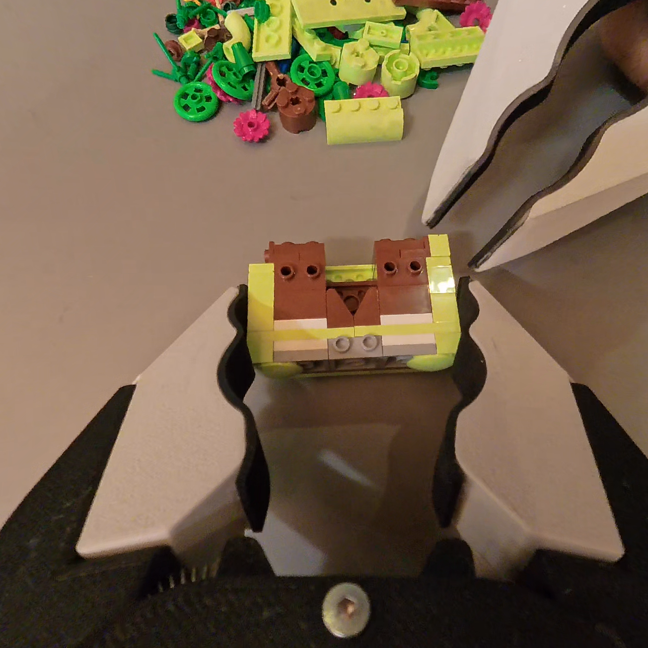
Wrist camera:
Question: Quick one: how much further out is the grey table at 27,216 than pixel 604,320?
Options: 2.4 centimetres | 1.4 centimetres
Answer: 2.4 centimetres

Question: Let me know the depth of the small brick model at 351,310.
Options: 6.2 centimetres | 13.3 centimetres
Answer: 13.3 centimetres

Question: Let me check the distance from the grey table at 27,216 to the small brick model at 351,310.
Options: 13.9 centimetres | 29.5 centimetres
Answer: 13.9 centimetres

Question: Estimate the true distance between pixel 604,320 and pixel 316,431.
Options: 2.2 centimetres | 6.8 centimetres | 3.9 centimetres | 11.8 centimetres
Answer: 11.8 centimetres

Question: How far off is pixel 438,111 from whoever took this picture?
Options: 17.8 centimetres | 12.0 centimetres
Answer: 17.8 centimetres

